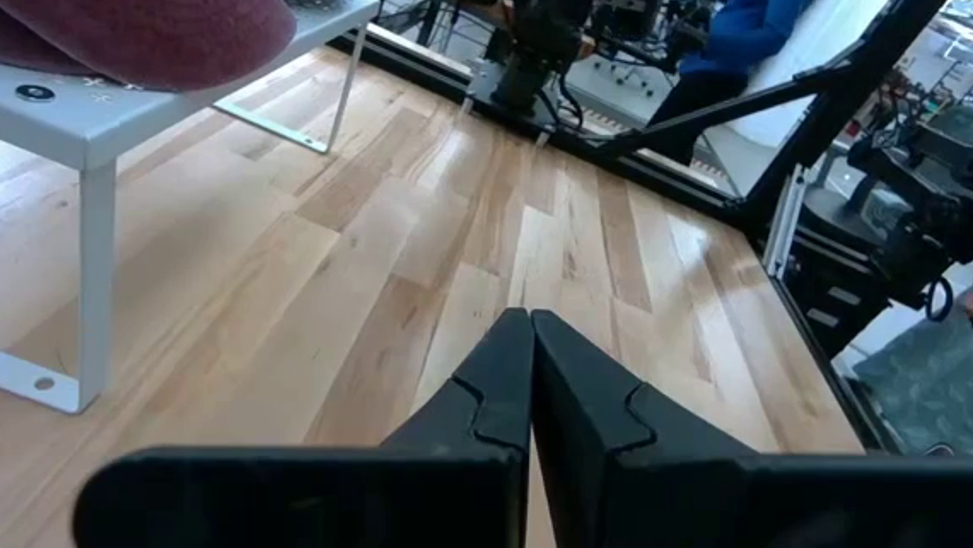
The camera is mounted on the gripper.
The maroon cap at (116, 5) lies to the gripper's left.
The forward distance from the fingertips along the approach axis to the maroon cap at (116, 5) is 4 inches.
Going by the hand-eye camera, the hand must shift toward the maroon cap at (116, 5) up.
